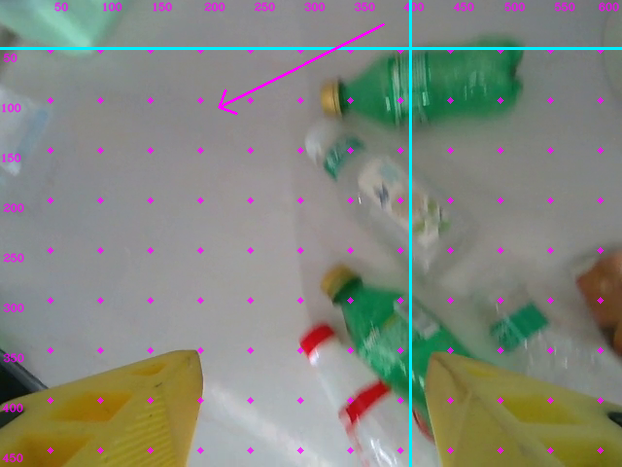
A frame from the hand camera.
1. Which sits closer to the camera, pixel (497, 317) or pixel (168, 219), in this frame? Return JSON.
{"value": "pixel (497, 317)"}
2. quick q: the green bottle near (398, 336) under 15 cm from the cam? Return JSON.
{"value": false}
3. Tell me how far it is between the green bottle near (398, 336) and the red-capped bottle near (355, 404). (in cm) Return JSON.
{"value_cm": 5.9}
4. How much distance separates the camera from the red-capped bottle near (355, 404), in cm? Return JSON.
{"value_cm": 26.7}
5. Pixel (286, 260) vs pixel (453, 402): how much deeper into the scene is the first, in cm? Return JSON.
{"value_cm": 27.6}
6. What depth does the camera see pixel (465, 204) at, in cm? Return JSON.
{"value_cm": 32.0}
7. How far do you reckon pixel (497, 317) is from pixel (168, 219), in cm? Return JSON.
{"value_cm": 32.1}
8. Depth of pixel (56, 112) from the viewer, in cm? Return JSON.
{"value_cm": 49.6}
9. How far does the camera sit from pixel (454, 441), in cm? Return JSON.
{"value_cm": 7.8}
